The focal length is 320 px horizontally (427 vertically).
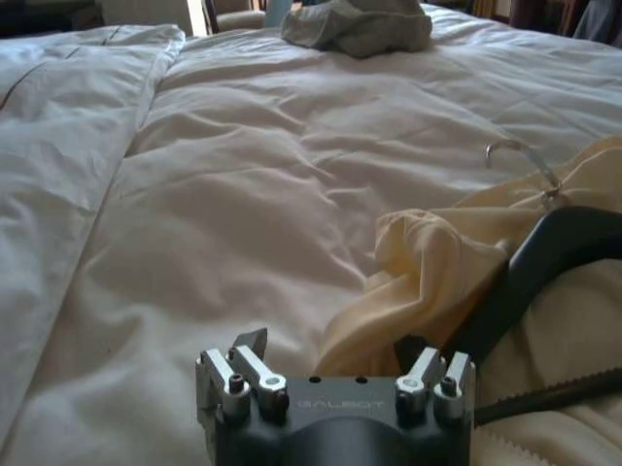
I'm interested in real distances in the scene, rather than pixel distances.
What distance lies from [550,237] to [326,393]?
0.24 metres

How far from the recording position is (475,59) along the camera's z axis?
67.5 centimetres

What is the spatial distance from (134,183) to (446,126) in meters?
0.43

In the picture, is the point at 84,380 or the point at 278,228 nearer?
the point at 84,380

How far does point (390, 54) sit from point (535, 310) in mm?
690

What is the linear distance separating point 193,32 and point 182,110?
265.8 cm

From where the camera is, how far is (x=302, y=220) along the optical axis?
33.8 centimetres

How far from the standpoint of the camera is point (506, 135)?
442 mm

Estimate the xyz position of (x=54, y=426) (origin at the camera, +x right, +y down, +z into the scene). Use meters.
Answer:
(-0.171, 0.094, 0.206)

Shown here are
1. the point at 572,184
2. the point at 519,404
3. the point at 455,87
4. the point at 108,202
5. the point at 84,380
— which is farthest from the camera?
the point at 455,87

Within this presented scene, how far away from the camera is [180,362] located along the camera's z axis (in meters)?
0.23

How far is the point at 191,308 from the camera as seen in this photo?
270 millimetres

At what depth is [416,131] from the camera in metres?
0.46

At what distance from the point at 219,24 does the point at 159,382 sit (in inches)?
111.14

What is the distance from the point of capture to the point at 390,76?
65.4 centimetres

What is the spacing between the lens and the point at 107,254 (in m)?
0.31

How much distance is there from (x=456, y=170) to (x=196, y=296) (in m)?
0.32

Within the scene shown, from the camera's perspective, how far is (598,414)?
18.7cm

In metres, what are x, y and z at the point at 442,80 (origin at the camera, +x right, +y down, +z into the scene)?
(0.250, -0.230, 0.618)

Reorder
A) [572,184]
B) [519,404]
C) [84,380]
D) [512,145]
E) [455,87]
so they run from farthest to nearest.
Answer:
[455,87] > [512,145] > [572,184] > [84,380] > [519,404]

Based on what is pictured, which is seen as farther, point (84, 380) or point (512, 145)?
point (512, 145)

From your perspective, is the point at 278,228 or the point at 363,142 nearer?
the point at 278,228

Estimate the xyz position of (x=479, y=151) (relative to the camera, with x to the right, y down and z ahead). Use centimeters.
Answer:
(21.9, -8.4, 42.0)
